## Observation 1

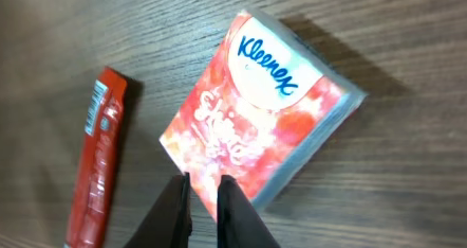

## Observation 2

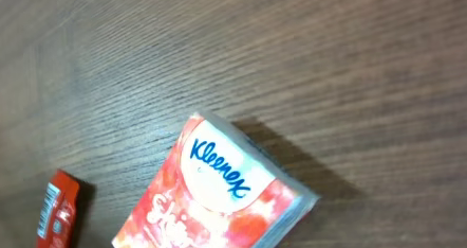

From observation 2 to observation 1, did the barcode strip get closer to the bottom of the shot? no
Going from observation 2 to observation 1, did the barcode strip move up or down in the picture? up
